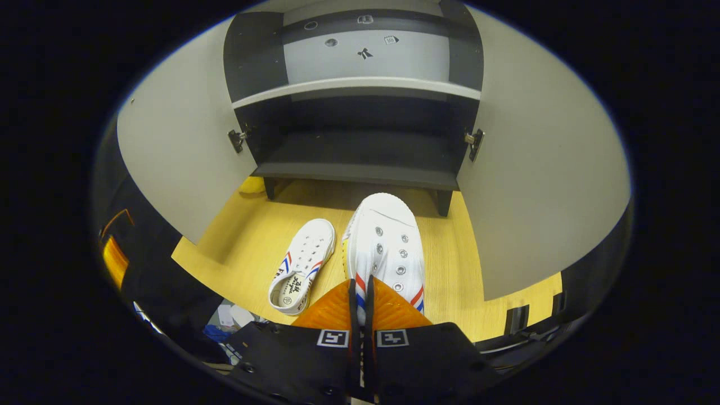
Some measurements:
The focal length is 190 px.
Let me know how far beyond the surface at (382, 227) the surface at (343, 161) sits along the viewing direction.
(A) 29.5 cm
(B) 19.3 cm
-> B
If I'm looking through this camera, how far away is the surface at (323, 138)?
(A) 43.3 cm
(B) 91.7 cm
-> A
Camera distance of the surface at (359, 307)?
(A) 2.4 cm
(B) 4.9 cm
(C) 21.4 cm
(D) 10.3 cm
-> D
